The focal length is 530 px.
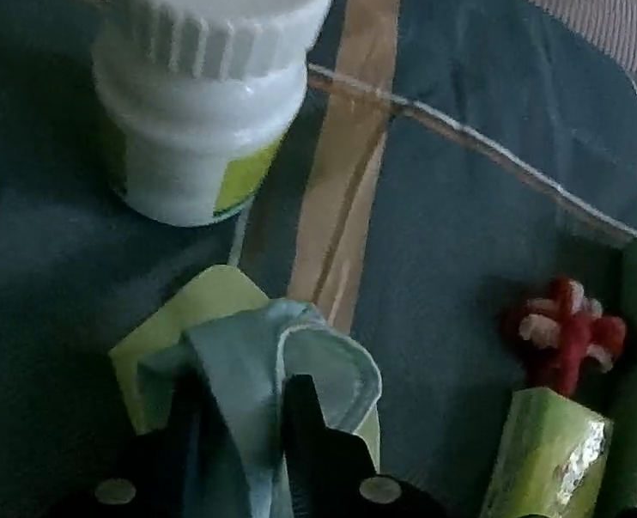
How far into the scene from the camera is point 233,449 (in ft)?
0.353

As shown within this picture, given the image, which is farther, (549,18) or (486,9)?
(549,18)

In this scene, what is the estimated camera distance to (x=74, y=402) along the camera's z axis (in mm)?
139

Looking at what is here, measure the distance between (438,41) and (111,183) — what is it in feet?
0.556

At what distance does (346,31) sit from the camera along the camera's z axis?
8.72 inches

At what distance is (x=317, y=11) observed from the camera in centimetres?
10.0

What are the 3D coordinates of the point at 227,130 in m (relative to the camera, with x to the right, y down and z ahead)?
(-0.021, -0.031, 0.123)

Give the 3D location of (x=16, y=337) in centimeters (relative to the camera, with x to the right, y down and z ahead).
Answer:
(-8.9, 2.4, 13.8)

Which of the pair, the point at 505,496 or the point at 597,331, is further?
the point at 597,331

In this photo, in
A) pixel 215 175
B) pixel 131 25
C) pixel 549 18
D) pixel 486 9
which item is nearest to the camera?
pixel 131 25

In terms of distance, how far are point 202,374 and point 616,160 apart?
0.862ft

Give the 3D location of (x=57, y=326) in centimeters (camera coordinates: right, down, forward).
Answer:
(-7.8, 2.1, 14.5)

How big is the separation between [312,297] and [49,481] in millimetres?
102

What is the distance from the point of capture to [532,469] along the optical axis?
0.162 m

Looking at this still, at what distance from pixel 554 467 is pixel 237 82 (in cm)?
16.1

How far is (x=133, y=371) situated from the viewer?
0.149 metres

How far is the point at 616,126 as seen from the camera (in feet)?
0.910

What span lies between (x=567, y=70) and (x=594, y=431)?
0.207 meters

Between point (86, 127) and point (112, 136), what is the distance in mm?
45

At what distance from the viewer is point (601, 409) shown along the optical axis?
204mm

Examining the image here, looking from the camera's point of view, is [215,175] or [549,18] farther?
[549,18]

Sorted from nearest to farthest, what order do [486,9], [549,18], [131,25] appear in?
1. [131,25]
2. [486,9]
3. [549,18]

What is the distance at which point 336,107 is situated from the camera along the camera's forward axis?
0.205 meters
